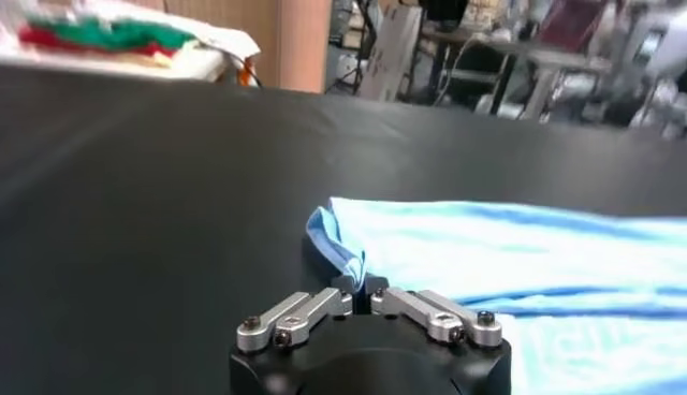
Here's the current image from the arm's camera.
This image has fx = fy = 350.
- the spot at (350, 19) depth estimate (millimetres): 5104
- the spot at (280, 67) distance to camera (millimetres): 1851
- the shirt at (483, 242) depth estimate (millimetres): 281
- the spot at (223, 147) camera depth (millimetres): 381
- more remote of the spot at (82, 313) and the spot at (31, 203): spot at (31, 203)
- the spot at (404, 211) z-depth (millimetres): 299
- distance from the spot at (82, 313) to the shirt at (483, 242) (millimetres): 273
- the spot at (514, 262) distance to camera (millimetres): 264
